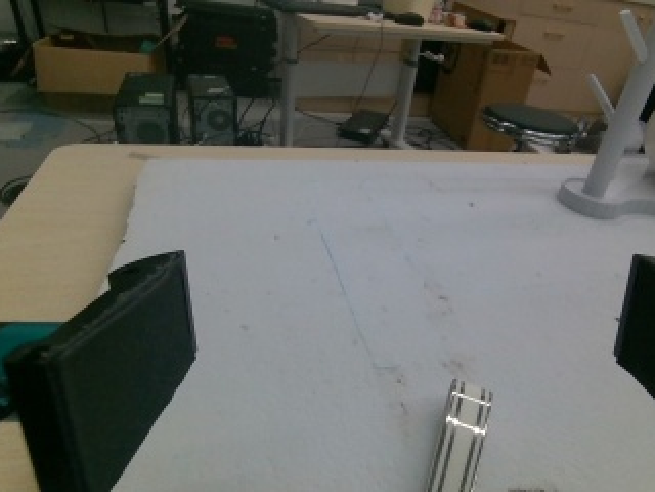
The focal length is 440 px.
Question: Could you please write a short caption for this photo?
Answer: A robot gripper reaches over a covered table in a cluttered workroom, with a shiny metallic object near the bottom of the view.

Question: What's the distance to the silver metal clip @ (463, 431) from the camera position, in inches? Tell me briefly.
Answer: Roughly 6.7 inches from the viewpoint.

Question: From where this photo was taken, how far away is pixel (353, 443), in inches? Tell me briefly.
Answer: About 7.3 inches.

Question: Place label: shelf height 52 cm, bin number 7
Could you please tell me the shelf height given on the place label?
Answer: The shelf height on the label is 52 cm.

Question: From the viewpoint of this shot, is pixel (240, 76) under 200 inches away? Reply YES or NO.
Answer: YES

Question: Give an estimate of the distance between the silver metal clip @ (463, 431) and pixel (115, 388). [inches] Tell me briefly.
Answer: Straight line: 5.7 inches.

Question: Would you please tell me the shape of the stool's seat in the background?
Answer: The stool's seat is round.

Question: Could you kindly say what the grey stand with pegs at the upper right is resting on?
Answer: The white sheet on the table

